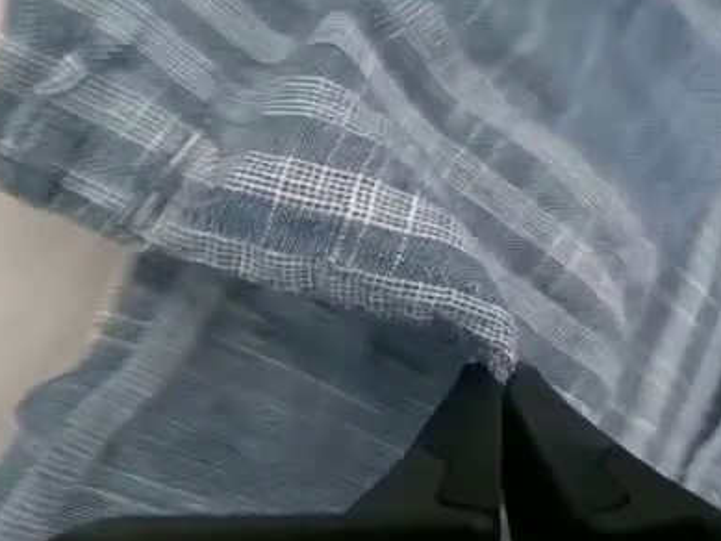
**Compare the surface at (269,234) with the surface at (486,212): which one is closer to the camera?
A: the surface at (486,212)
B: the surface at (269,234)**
B

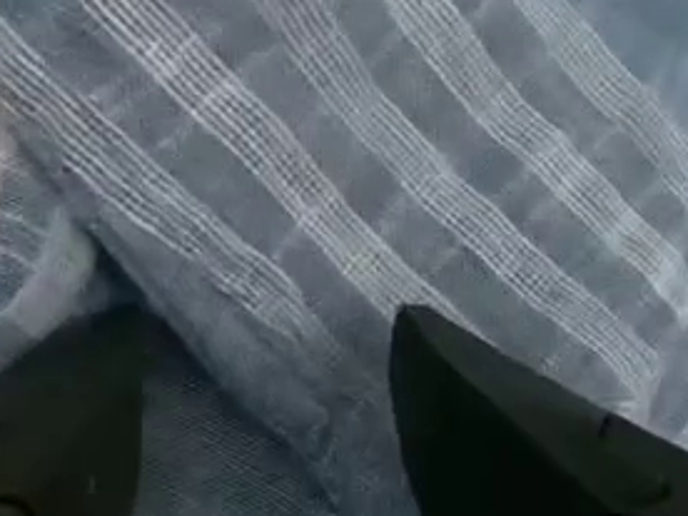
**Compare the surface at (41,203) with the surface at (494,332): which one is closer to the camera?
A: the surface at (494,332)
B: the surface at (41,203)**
B

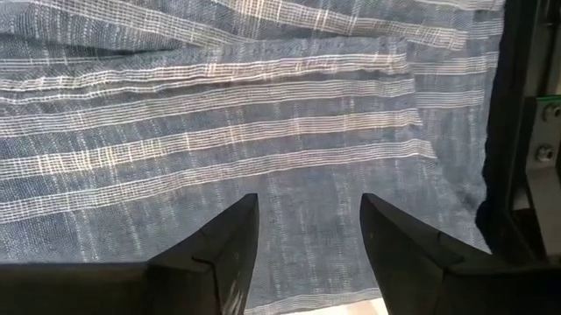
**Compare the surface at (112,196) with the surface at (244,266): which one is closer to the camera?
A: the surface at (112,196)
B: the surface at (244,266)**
B

